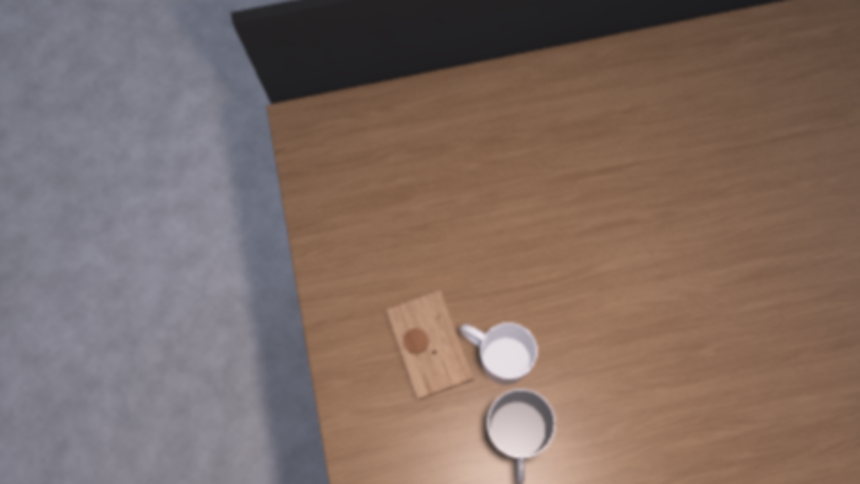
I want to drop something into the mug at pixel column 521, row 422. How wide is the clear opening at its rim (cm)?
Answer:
8.2 cm.
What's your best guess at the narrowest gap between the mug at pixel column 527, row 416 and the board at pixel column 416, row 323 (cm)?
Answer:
5.1 cm.
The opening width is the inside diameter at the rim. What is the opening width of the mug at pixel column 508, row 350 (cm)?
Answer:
7.1 cm.
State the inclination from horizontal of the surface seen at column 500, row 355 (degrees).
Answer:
0°.
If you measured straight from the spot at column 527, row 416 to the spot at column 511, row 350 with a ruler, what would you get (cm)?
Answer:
9.5 cm.
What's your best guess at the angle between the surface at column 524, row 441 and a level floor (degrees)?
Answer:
1°.
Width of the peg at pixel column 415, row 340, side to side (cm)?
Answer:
3.6 cm.
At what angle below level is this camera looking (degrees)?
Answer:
69°.
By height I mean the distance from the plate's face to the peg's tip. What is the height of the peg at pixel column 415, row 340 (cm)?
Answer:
0.6 cm.
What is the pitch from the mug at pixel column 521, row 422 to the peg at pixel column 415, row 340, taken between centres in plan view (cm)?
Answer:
18.5 cm.
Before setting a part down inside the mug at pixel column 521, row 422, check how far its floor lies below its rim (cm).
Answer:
7.7 cm.
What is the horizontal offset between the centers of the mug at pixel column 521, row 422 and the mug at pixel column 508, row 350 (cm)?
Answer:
9.6 cm.
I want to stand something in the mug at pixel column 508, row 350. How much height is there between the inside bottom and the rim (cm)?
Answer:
6.7 cm.
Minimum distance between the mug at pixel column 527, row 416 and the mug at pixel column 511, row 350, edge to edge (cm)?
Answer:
1.7 cm.
